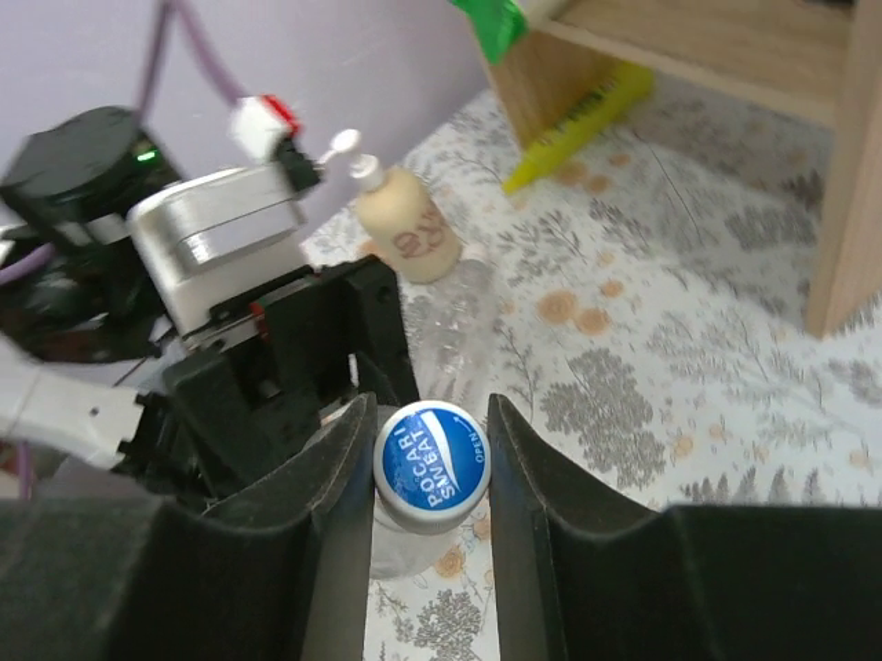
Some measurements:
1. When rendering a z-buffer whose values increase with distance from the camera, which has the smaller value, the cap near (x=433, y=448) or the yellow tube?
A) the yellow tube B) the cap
B
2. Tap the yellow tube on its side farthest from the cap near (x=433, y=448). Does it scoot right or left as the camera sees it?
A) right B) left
B
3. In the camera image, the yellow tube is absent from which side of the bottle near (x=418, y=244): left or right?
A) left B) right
A
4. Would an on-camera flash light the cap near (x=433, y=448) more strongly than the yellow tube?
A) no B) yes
B
